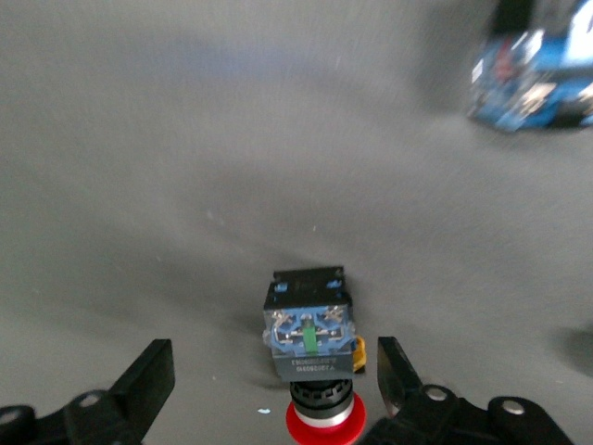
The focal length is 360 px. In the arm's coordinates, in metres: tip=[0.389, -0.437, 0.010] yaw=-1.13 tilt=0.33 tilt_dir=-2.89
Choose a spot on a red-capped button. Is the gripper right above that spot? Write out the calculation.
Red-capped button: pixel (311, 349)
Going straight down, the gripper lands at: (280, 340)
Gap right in the picture ≈ 0.016 m
Gap up in the picture ≈ 0.025 m (as if seen from straight overhead; perspective puts the point's pixel below the landing spot)
Picture right, in the arm's axes = (cos(yaw), sin(yaw)) = (cos(-1.13), sin(-1.13)) = (0.427, -0.904)
Picture up, in the arm's axes = (-sin(yaw), cos(yaw)) = (0.904, 0.427)
Move = gap right × picture right + gap up × picture up = 0.016 × (0.427, -0.904) + 0.025 × (0.904, 0.427) = (0.029, -0.004) m
New position = tip + move = (0.389, -0.437) + (0.029, -0.004) = (0.418, -0.441) m
Length of the move = √(0.029² + (-0.004)²) = 0.029 m
Lined up (within 0.02 m)? 0.029 ≥ 0.02, so no
